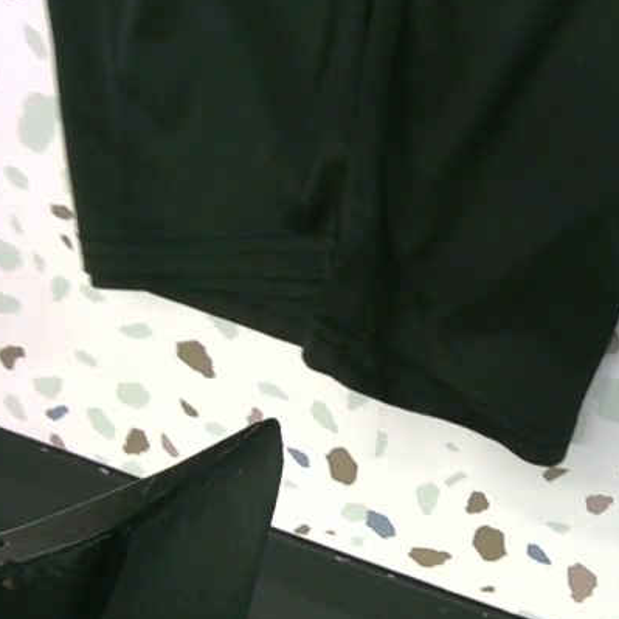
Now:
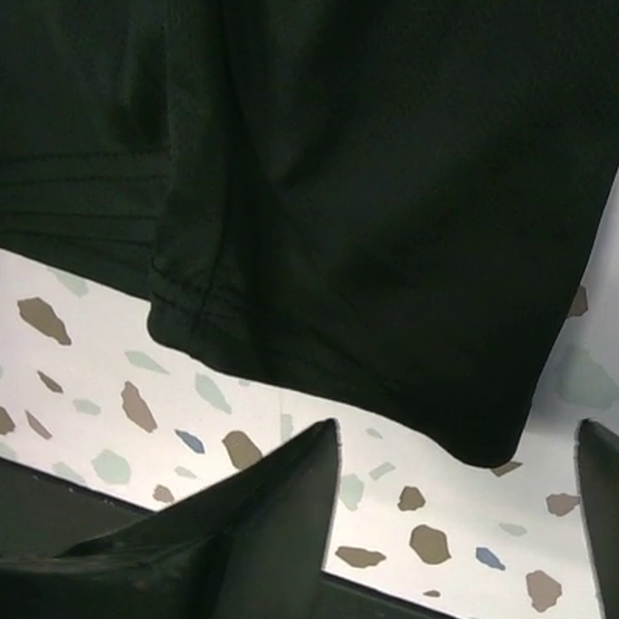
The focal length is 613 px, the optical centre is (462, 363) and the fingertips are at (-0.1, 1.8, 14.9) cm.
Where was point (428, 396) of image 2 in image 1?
[501, 414]
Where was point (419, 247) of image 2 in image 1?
[502, 304]
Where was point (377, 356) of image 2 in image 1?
[465, 383]
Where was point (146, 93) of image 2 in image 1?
[318, 198]
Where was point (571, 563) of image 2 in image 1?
[606, 557]
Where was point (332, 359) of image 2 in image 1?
[431, 386]
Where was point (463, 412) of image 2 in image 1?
[526, 426]
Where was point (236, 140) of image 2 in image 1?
[383, 229]
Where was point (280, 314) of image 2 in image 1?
[395, 351]
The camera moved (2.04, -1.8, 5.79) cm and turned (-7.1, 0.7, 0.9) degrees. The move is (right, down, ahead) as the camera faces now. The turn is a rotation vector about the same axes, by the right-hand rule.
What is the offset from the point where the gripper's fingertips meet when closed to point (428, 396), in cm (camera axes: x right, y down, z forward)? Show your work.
Same point in image 1: (501, 414)
Lens distortion: small
Corrected for the turn = (501, 414) rotated by (7.1, -0.7, -0.9) degrees = (494, 337)
Disparity in x = 494 - 428 = 66 px
Pixels from centre = 494 - 462 = 32 px
Depth = (focal length * move right - pixels from centre * move ahead) / disparity = (613 * 2.04 - 32 * 5.79) / 66 = (1250.52 - 185.28) / 66 = 1065.24 / 66 = 16.1 cm
Right of the camera = (x - centre x) * depth / focal length = (428 - 462) * 16.1 / 613 = -0.9 cm
Down from the camera = (y - centre y) * depth / focal length = (396 - 363) * 16.1 / 613 = 0.9 cm
From the fingertips = (right, down, depth) - fingertips = (-0.9, 0.9, 16.1) - (-0.1, 1.8, 14.9) = (-0.8, -0.9, 1.2) cm
Would the fingertips close on that exact spot? maybe
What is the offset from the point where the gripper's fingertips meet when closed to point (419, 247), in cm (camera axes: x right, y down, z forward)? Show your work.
Same point in image 1: (502, 304)
Lens distortion: small
Corrected for the turn = (502, 304) rotated by (7.1, -0.7, -0.9) degrees = (494, 225)
Disparity in x = 494 - 419 = 75 px
Pixels from centre = 494 - 462 = 32 px
Depth = (focal length * move right - pixels from centre * move ahead) / disparity = (613 * 2.04 - 32 * 5.79) / 75 = (1250.52 - 185.28) / 75 = 1065.24 / 75 = 14.2 cm
Right of the camera = (x - centre x) * depth / focal length = (419 - 462) * 14.2 / 613 = -1.0 cm
Down from the camera = (y - centre y) * depth / focal length = (247 - 363) * 14.2 / 613 = -2.7 cm
From the fingertips = (right, down, depth) - fingertips = (-1.0, -2.7, 14.2) - (-0.1, 1.8, 14.9) = (-0.9, -4.5, -0.7) cm
Would the fingertips close on that exact spot? no
